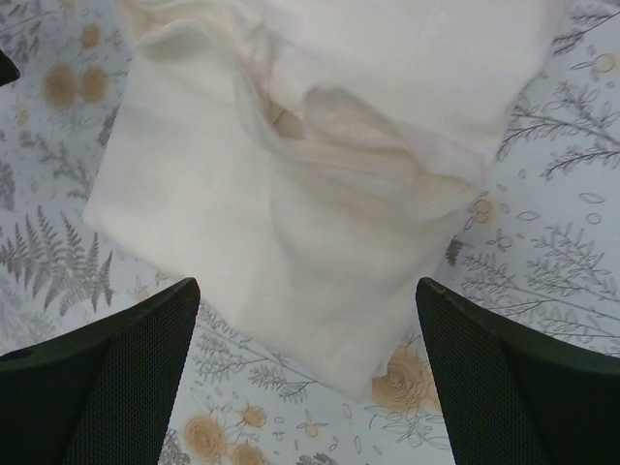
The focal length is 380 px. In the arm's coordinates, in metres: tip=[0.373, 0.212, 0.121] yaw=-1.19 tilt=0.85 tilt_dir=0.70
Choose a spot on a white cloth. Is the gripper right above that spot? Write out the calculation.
White cloth: at (308, 236)
Going straight down, the gripper lands at: (351, 260)
Gap right in the picture ≈ -0.025 m
Gap up in the picture ≈ 0.013 m
Picture right, in the arm's axes = (cos(yaw), sin(yaw)) = (cos(-1.19), sin(-1.19)) = (0.372, -0.928)
Picture up, in the arm's axes = (-sin(yaw), cos(yaw)) = (0.928, 0.372)
Move = gap right × picture right + gap up × picture up = -0.025 × (0.372, -0.928) + 0.013 × (0.928, 0.372) = (0.003, 0.028) m
Goal = tip + move = (0.373, 0.212) + (0.003, 0.028) = (0.376, 0.240) m
Distance to move = √(0.003² + 0.028²) = 0.028 m
Lined up (within 0.02 m)? 0.028 ≥ 0.02, so no
